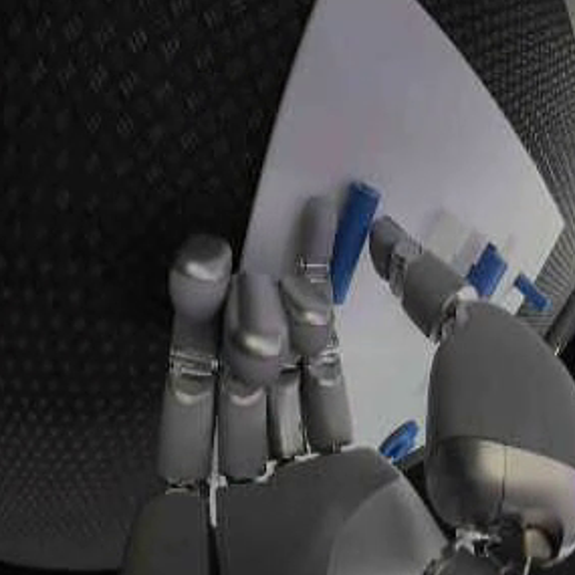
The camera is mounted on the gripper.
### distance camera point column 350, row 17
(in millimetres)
84 millimetres

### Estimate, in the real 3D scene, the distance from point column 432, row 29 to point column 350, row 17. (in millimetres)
45 millimetres

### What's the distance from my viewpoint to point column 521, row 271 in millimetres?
225 millimetres

